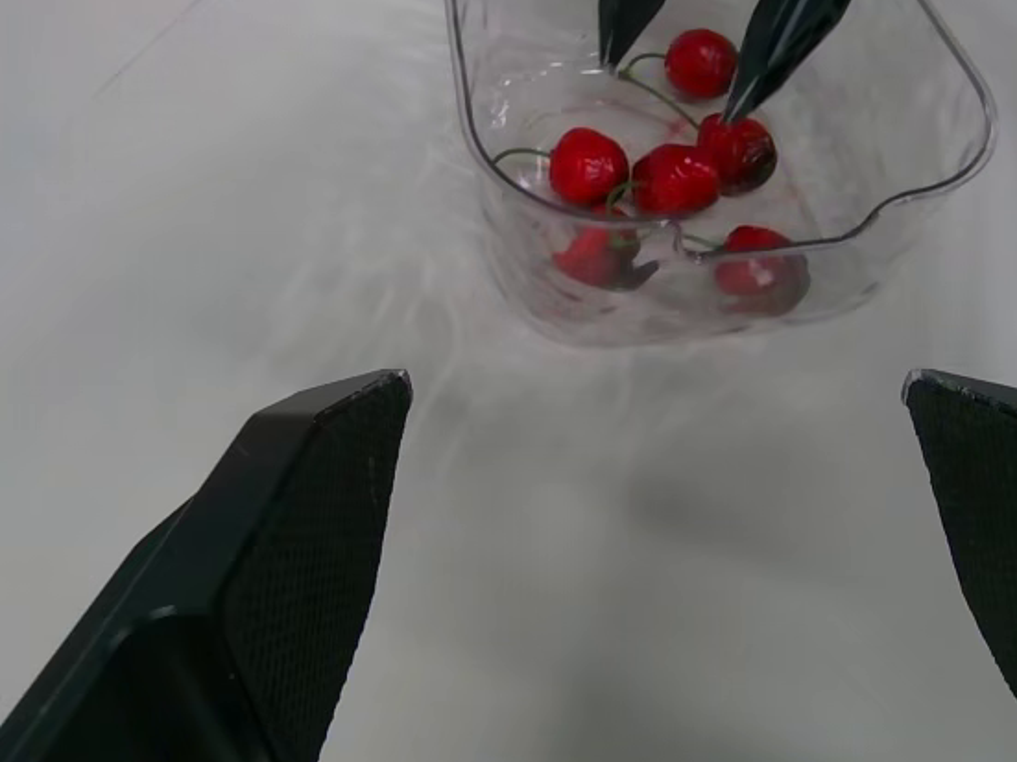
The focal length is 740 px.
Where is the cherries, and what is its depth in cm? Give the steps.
Location: (678, 178)
Opposite edges: (634, 180), (718, 180)
Size in pixels = 718 - 634 = 84 px
Actual size: about 3.1 cm
Distance from the camera = focal length * actual size / size in pixels = 740 * 3.1 / 84 = 27.3 cm
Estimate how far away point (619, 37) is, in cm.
23.1
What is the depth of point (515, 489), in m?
0.212
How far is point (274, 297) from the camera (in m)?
0.242
